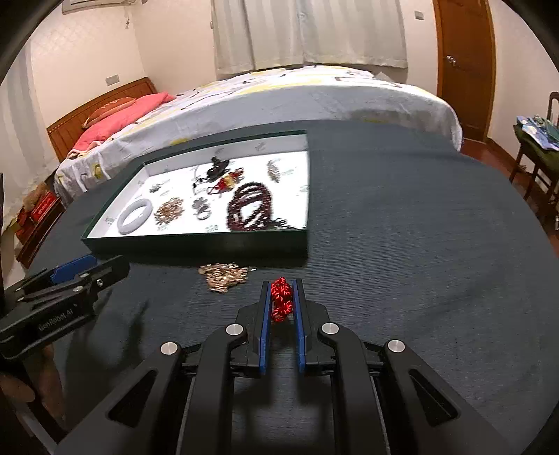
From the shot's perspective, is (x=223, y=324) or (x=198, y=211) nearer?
(x=223, y=324)

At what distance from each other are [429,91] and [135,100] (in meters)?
2.544

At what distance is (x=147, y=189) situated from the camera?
333 mm

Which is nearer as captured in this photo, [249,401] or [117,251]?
[249,401]

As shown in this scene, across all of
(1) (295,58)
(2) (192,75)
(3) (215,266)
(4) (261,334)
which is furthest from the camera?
(2) (192,75)

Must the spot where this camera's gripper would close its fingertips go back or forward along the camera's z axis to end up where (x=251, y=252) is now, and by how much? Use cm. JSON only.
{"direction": "forward", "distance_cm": 5.3}

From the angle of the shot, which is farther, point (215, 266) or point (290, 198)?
point (290, 198)

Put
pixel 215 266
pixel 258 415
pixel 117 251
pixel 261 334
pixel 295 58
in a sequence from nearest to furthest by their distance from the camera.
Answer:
pixel 261 334 < pixel 258 415 < pixel 215 266 < pixel 117 251 < pixel 295 58

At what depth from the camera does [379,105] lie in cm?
43.3

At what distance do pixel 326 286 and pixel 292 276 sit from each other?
0.029 meters

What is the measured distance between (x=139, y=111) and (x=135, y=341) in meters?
1.587

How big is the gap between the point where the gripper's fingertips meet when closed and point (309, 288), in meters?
0.040

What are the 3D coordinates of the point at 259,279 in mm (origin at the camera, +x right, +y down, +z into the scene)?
(-20, 37, 175)

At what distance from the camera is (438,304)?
129 mm

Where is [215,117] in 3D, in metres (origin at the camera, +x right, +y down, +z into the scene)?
(-0.192, -0.337, 0.529)

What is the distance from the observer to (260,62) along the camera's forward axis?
138.0 cm

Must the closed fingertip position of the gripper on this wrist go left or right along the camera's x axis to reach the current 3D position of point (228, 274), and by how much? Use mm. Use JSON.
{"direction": "left", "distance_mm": 47}

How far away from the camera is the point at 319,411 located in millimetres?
98

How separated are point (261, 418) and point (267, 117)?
59.0 cm

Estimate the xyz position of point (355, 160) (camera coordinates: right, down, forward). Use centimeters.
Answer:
(10.6, -10.8, 28.6)

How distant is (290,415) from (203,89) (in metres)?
1.728

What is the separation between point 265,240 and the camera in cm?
16.9

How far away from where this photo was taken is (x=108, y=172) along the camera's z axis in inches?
26.92

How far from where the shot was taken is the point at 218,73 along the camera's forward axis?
4.959 feet

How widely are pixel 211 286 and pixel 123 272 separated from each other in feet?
0.257

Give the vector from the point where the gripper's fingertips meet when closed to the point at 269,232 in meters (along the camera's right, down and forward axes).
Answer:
(-0.011, -0.038, 0.032)

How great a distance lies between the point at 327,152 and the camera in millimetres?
311
